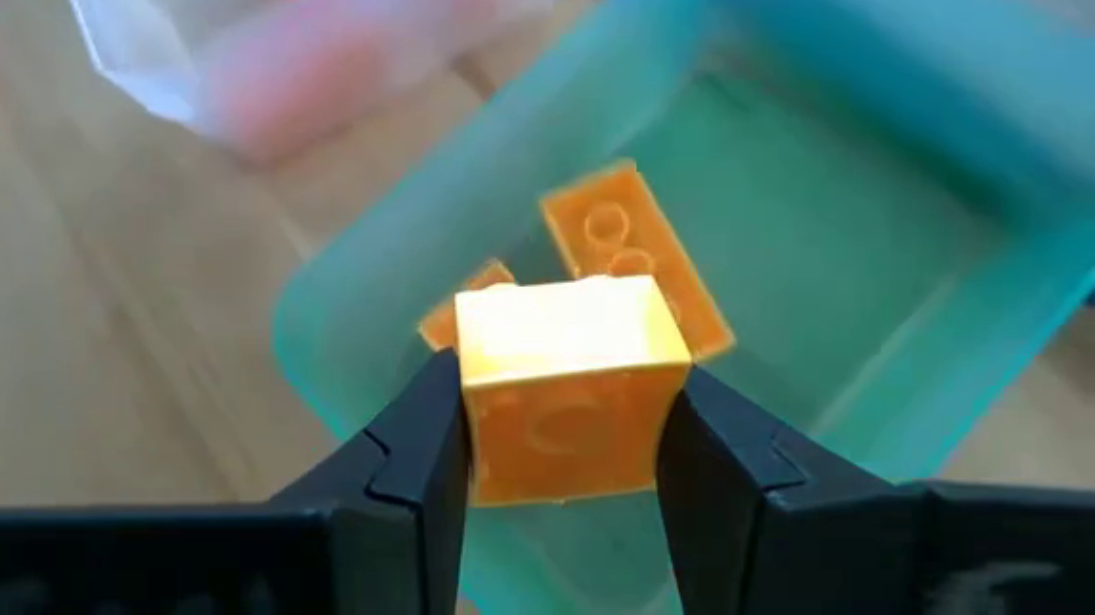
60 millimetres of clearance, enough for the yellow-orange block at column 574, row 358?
yes
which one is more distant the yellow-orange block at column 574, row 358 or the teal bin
the teal bin
